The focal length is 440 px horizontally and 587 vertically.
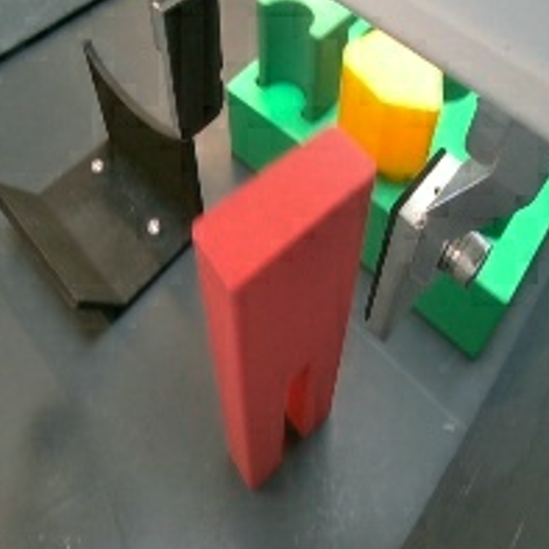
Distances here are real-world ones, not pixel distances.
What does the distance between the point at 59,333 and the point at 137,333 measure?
0.180ft

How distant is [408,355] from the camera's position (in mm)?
288

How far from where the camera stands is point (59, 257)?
0.953ft

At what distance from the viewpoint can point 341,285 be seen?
0.587 feet

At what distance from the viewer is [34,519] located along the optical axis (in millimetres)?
239

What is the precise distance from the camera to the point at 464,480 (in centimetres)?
23.2

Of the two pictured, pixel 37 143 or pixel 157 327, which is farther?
pixel 37 143

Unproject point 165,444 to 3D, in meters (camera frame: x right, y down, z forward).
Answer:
(-0.066, 0.077, 0.260)

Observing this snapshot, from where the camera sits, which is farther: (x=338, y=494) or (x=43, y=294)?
(x=43, y=294)

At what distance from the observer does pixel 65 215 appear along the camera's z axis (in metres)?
0.34

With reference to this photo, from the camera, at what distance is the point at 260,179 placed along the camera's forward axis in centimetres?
14.8

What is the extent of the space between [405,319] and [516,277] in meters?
0.07

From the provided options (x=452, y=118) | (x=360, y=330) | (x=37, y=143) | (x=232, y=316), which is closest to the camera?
(x=232, y=316)

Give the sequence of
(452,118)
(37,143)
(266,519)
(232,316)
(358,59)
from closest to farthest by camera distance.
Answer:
(232,316)
(266,519)
(358,59)
(452,118)
(37,143)

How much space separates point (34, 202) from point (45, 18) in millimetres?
220

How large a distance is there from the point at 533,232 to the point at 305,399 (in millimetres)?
163

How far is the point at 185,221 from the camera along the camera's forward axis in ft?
1.09

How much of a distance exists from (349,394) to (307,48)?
171 mm

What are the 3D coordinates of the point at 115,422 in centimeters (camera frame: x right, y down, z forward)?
(-9.9, 6.9, 26.6)

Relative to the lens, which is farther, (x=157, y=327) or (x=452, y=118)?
(x=452, y=118)

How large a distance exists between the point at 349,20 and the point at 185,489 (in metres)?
0.25

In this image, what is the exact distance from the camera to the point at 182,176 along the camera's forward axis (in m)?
0.30

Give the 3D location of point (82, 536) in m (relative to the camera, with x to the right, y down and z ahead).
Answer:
(-0.107, 0.110, 0.236)
